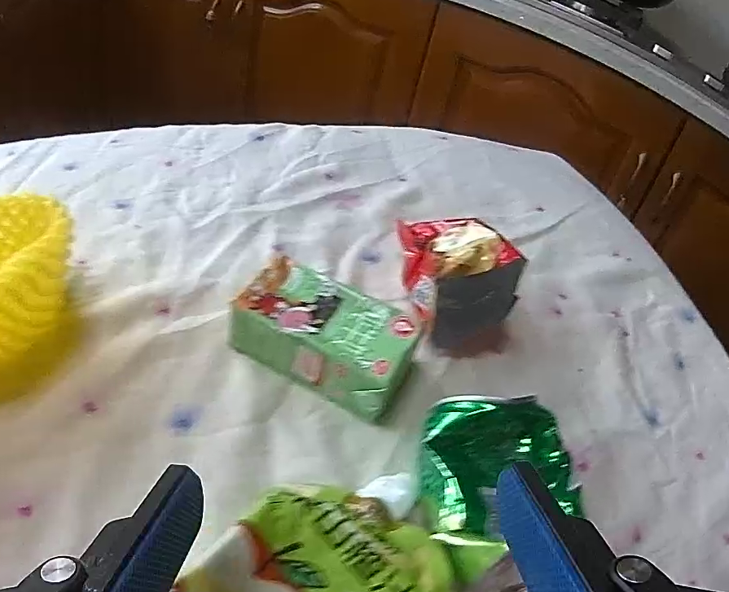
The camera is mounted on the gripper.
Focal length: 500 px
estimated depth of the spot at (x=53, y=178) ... 32.1 cm
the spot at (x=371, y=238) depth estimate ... 33.2 cm
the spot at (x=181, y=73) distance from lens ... 108.2 cm
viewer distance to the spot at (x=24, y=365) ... 21.0 cm
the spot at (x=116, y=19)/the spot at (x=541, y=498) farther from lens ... the spot at (x=116, y=19)
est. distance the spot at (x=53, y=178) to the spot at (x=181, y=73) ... 90.9 cm
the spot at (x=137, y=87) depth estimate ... 116.3 cm
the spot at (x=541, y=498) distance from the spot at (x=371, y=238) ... 25.3 cm
